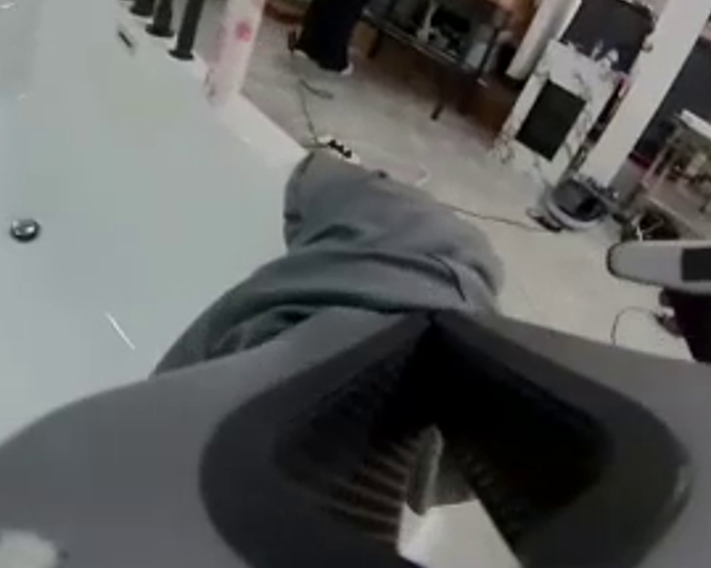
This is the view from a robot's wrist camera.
In camera coordinates, the point at (321, 48) has a depth of two hundred twenty centimetres.
From the lens, the point at (691, 70) is about one hundred seventy-eight centimetres away.
Of the point at (408, 233) and the point at (432, 170), nearest the camera position is the point at (408, 233).
A straight line from the point at (321, 48) to the point at (432, 170) would be one hundred seventeen centimetres long.
The point at (535, 130) lies at roughly one hundred ninety-nine centimetres from the camera.
Of the point at (458, 141) and the point at (318, 228), the camera is farther from the point at (458, 141).
A string stretched from the point at (318, 228) to the point at (535, 130) would measure two hundred eight centimetres.
